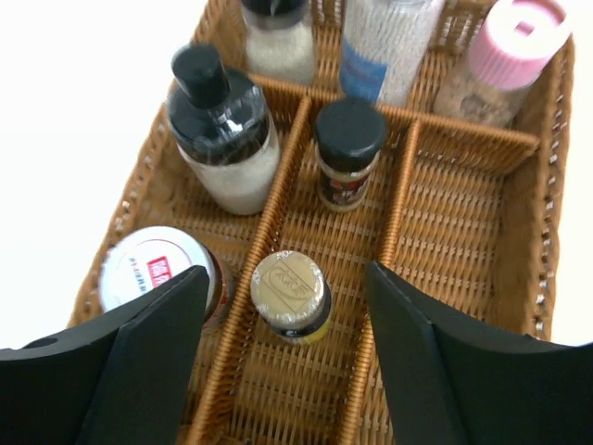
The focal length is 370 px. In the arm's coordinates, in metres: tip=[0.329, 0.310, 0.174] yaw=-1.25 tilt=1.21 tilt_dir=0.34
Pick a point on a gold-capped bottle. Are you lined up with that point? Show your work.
Gold-capped bottle: pixel (290, 288)
Going straight down, the gripper lands at: (291, 283)
Gap right in the picture ≈ -0.001 m
Gap up in the picture ≈ -0.002 m
Picture right, in the arm's axes = (cos(yaw), sin(yaw)) = (cos(-1.25), sin(-1.25)) = (0.315, -0.949)
Picture up, in the arm's axes = (-sin(yaw), cos(yaw)) = (0.949, 0.315)
Move = gap right × picture right + gap up × picture up = -0.001 × (0.315, -0.949) + (-0.002) × (0.949, 0.315) = (-0.002, 0.000) m
Target = tip + move = (0.329, 0.310) + (-0.002, 0.000) = (0.327, 0.310) m
Distance to move = √((-0.002)² + 0.000²) = 0.002 m
Lined up (within 0.02 m)? 0.002 < 0.02, so yes
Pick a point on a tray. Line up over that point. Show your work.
Tray: pixel (463, 213)
Going straight down, the gripper lands at: (291, 283)
Gap right in the picture ≈ 0.131 m
Gap up in the picture ≈ 0.073 m
Picture right, in the arm's axes = (cos(yaw), sin(yaw)) = (cos(-1.25), sin(-1.25)) = (0.315, -0.949)
Picture up, in the arm's axes = (-sin(yaw), cos(yaw)) = (0.949, 0.315)
Move = gap right × picture right + gap up × picture up = 0.131 × (0.315, -0.949) + 0.073 × (0.949, 0.315) = (0.111, -0.101) m
Target = tip + move = (0.329, 0.310) + (0.111, -0.101) = (0.440, 0.209) m
Distance to move = √(0.111² + (-0.101)²) = 0.150 m
Already lined up (within 0.02 m)? 0.150 ≥ 0.02, so no
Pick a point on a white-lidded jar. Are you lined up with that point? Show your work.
White-lidded jar: pixel (153, 269)
Going straight down, the gripper lands at: (291, 283)
Gap right in the picture ≈ -0.077 m
Gap up in the picture ≈ 0.014 m
Picture right, in the arm's axes = (cos(yaw), sin(yaw)) = (cos(-1.25), sin(-1.25)) = (0.315, -0.949)
Picture up, in the arm's axes = (-sin(yaw), cos(yaw)) = (0.949, 0.315)
Move = gap right × picture right + gap up × picture up = -0.077 × (0.315, -0.949) + 0.014 × (0.949, 0.315) = (-0.011, 0.077) m
Target = tip + move = (0.329, 0.310) + (-0.011, 0.077) = (0.318, 0.387) m
Distance to move = √((-0.011)² + 0.077²) = 0.078 m
Lined up (within 0.02 m)? 0.078 ≥ 0.02, so no
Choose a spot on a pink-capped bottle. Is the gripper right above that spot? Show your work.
Pink-capped bottle: pixel (513, 42)
Going straight down, the gripper lands at: (291, 283)
Gap right in the picture ≈ 0.133 m
Gap up in the picture ≈ 0.139 m
Picture right, in the arm's axes = (cos(yaw), sin(yaw)) = (cos(-1.25), sin(-1.25)) = (0.315, -0.949)
Picture up, in the arm's axes = (-sin(yaw), cos(yaw)) = (0.949, 0.315)
Move = gap right × picture right + gap up × picture up = 0.133 × (0.315, -0.949) + 0.139 × (0.949, 0.315) = (0.174, -0.082) m
Target = tip + move = (0.329, 0.310) + (0.174, -0.082) = (0.503, 0.228) m
Distance to move = √(0.174² + (-0.082)²) = 0.192 m
Lined up (within 0.02 m)? 0.192 ≥ 0.02, so no
